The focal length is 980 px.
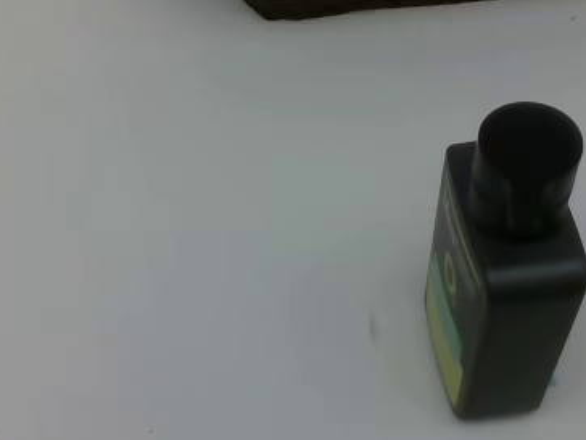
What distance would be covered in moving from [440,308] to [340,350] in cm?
5.5

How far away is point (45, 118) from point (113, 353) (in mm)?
149

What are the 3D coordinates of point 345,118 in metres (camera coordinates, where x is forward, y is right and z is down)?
(0.509, 0.027, -0.053)

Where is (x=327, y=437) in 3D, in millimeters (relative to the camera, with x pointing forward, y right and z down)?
(409, 14, 90)

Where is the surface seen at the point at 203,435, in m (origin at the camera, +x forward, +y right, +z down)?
(0.412, -0.037, 0.090)

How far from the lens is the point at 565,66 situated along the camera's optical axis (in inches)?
20.64

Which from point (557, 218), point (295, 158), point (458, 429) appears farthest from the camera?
point (295, 158)

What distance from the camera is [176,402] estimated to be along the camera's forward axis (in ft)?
1.380

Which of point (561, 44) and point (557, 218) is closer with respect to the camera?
point (557, 218)

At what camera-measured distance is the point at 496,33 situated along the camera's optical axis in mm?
541

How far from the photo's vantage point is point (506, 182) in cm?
31.2

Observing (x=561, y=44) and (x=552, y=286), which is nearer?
(x=552, y=286)

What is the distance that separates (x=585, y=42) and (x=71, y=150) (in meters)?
0.280

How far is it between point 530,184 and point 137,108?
0.874 feet

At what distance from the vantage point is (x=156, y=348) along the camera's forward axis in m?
0.436

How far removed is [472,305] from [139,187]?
0.203m

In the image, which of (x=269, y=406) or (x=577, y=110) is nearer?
(x=269, y=406)

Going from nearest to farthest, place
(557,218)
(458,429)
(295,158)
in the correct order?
(557,218)
(458,429)
(295,158)

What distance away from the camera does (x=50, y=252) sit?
0.468 m

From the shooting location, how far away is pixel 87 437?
0.413 m

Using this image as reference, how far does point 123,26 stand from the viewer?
555mm

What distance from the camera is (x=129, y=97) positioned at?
524 millimetres

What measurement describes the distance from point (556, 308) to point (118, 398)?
191 millimetres
